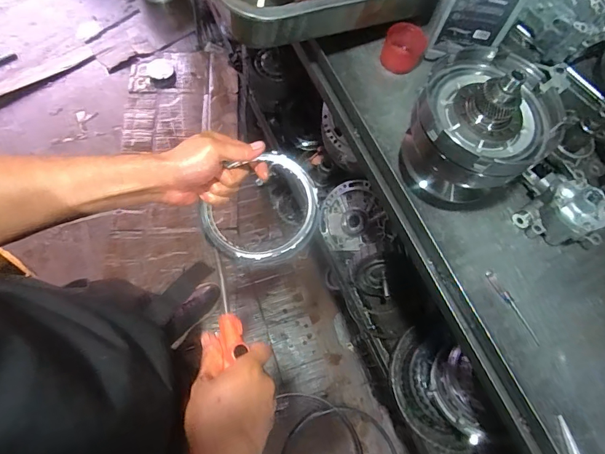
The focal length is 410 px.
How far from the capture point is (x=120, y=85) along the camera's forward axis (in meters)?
1.75

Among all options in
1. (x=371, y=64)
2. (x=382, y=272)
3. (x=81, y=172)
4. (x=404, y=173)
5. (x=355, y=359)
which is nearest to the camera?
(x=81, y=172)

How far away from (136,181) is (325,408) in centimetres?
111.8

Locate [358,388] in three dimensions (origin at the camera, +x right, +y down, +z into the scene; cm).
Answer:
(18.6, 53.3, 134.9)

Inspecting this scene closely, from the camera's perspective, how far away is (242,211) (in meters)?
1.52

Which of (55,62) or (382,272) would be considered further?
(55,62)

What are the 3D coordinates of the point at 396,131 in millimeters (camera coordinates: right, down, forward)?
(155, -156, 669)

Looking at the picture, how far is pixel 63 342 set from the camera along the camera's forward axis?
31.6 centimetres

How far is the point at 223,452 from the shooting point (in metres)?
0.34

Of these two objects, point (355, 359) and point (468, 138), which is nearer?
point (468, 138)

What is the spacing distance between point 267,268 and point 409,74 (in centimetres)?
87.9

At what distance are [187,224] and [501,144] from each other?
1.21 metres

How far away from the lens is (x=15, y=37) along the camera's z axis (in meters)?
1.86

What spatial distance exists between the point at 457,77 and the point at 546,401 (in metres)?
0.44

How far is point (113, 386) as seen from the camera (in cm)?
31.2

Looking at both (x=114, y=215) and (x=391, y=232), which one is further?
(x=114, y=215)

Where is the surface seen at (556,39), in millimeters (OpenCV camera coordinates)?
(453, -334, 729)

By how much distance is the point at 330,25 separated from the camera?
64.3 cm

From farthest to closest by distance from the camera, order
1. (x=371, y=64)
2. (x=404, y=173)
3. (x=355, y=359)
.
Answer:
(x=355, y=359), (x=371, y=64), (x=404, y=173)

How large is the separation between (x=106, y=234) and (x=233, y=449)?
1.33m

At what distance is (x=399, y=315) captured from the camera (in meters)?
0.94

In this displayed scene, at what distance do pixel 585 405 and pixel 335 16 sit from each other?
648mm

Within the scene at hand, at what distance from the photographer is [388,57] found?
723 millimetres
